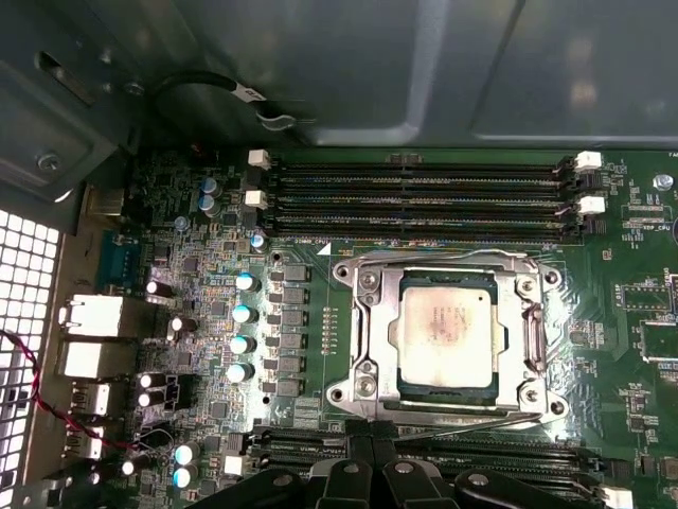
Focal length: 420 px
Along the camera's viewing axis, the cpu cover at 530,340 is 7.0 inches out.
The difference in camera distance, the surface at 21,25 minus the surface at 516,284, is -2.5 inches.
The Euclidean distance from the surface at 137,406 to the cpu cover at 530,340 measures 7.1 inches.
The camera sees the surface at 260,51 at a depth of 5.9 inches.
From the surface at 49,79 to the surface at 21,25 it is 0.6 inches.
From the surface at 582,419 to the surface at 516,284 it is 2.5 inches.
